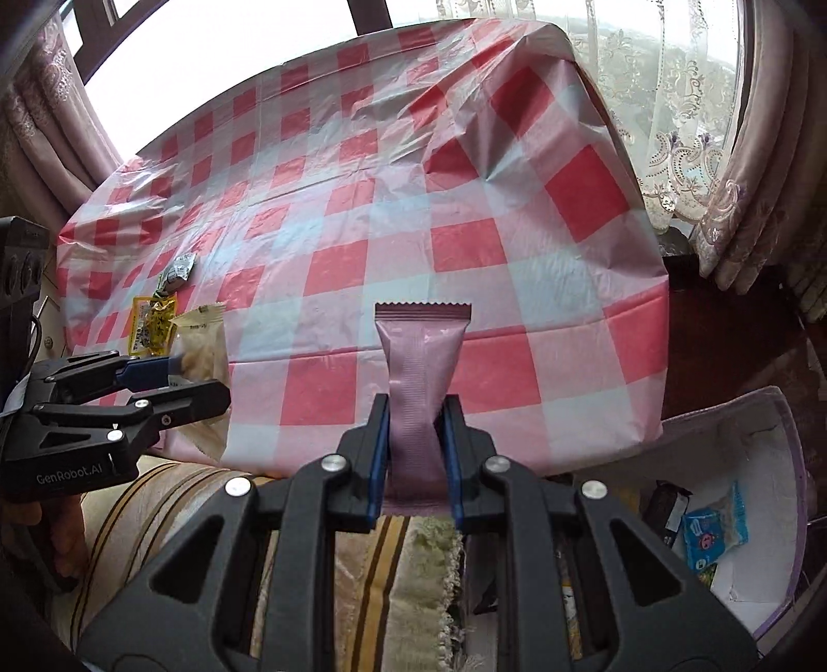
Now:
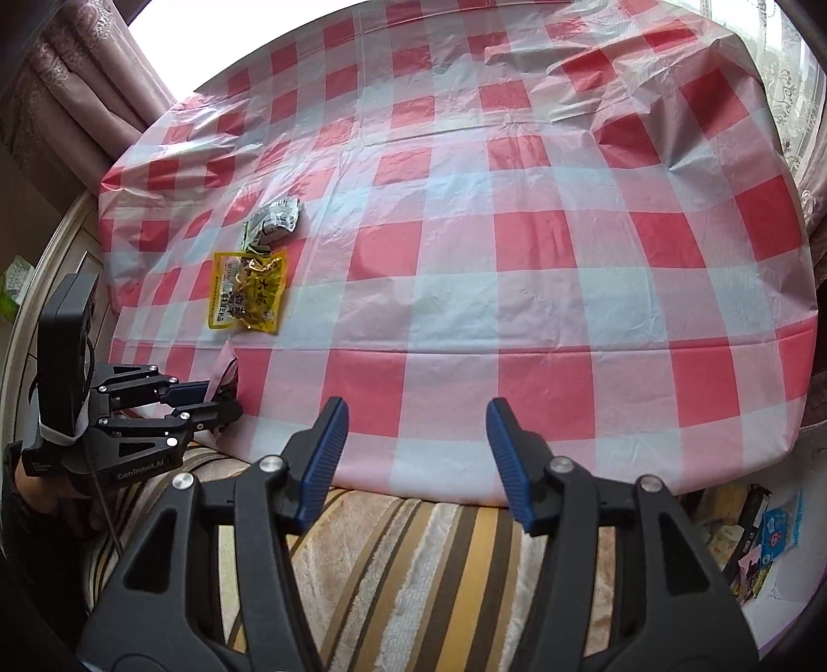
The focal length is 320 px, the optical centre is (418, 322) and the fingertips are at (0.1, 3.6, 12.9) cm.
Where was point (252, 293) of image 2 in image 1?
[154, 327]
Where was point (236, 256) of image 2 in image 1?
[147, 300]
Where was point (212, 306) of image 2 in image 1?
[131, 339]
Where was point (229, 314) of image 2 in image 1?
[141, 344]
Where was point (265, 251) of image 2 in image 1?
[165, 295]
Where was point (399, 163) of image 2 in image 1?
[265, 219]
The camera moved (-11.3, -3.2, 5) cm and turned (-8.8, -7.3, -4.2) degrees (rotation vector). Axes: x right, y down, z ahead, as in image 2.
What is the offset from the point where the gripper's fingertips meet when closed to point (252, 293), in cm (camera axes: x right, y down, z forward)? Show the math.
In image 1: (154, 327)
Lens distortion: too large to triangulate
Depth by eye ≈ 24.1 cm
Right of the camera ≈ -13.9 cm
Down from the camera ≈ -2.4 cm
Offset = (right, down, depth) - fingertips = (-13.9, -2.4, 24.1) - (0.1, 3.6, 12.9) = (-14.0, -6.0, 11.2) cm
Would the fingertips close on that exact spot? no
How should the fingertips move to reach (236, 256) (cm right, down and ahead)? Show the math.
In image 1: (147, 300)
Lens distortion: too large to triangulate
Depth by eye ≈ 25.4 cm
Right of the camera ≈ -16.6 cm
Down from the camera ≈ -6.1 cm
Offset = (right, down, depth) - fingertips = (-16.6, -6.1, 25.4) - (0.1, 3.6, 12.9) = (-16.7, -9.7, 12.5) cm
Would the fingertips close on that exact spot? no
